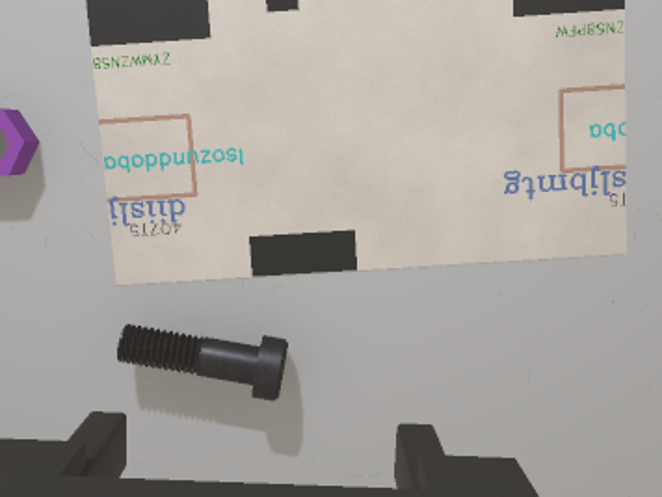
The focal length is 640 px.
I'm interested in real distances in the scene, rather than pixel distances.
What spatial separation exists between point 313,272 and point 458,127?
83mm

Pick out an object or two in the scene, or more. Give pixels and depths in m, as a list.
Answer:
- bolt (209,358): 0.251 m

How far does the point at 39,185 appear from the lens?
0.852 feet

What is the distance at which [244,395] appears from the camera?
0.27 metres

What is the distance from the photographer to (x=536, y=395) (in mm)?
275

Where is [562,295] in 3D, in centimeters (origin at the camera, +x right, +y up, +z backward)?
(9.5, -1.9, -26.8)

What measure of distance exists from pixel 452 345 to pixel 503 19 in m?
0.13

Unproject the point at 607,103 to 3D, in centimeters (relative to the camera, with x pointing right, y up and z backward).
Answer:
(10.9, 5.8, -25.5)

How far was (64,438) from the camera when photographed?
0.909ft

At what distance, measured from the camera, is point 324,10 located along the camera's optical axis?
0.817 ft

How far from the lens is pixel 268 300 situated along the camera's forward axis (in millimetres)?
268

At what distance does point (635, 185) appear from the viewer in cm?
26.1

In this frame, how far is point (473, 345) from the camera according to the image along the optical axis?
0.27 m

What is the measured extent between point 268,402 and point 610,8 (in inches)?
8.28
